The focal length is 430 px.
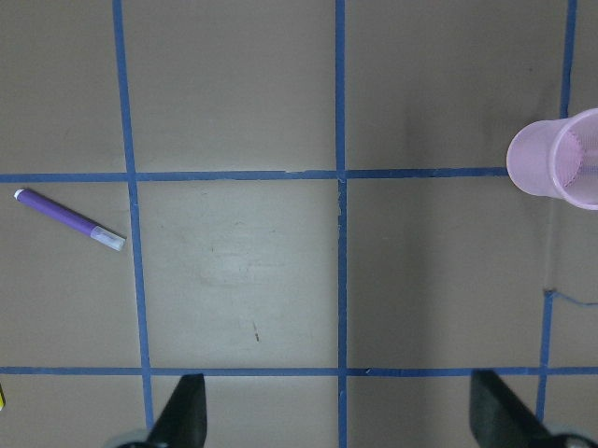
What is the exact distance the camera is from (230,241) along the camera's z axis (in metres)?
0.51

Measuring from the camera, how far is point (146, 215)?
1.655ft

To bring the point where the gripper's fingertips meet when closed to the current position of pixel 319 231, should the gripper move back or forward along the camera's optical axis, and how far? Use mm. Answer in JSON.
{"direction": "forward", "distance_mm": 340}

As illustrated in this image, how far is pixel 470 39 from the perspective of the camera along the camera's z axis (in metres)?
0.46

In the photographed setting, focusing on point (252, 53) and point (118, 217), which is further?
point (118, 217)

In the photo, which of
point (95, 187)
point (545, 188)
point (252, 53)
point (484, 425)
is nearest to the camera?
point (484, 425)

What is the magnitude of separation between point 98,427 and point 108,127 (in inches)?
14.86

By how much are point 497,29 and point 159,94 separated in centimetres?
37.2

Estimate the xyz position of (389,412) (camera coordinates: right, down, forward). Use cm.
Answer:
(10.8, 23.0, 53.4)

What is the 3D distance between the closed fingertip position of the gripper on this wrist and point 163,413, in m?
0.07

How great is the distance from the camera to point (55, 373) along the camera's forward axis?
0.54m

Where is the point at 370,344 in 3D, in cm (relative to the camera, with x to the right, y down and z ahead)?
(8.3, 14.3, 52.1)

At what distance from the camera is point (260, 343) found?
525 mm

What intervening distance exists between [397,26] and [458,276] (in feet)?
0.94

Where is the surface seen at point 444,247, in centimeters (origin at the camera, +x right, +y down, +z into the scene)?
(16.4, 2.5, 49.8)

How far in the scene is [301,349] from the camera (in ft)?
1.72

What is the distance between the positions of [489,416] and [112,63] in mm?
498

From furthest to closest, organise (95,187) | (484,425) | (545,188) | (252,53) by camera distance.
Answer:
(95,187), (252,53), (545,188), (484,425)

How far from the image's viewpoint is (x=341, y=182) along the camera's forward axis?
491 mm

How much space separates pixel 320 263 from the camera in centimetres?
50.7

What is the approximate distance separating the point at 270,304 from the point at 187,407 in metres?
0.40

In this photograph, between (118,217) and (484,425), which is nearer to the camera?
(484,425)

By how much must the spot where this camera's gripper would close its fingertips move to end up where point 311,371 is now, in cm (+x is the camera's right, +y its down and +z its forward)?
(0.0, 12.0, 36.8)

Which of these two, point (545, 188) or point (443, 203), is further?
point (443, 203)

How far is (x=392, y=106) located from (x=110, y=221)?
348 millimetres

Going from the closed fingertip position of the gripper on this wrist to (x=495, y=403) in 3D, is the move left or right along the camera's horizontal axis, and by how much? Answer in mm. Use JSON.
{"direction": "right", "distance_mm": 44}

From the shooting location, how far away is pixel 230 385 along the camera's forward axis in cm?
53.6
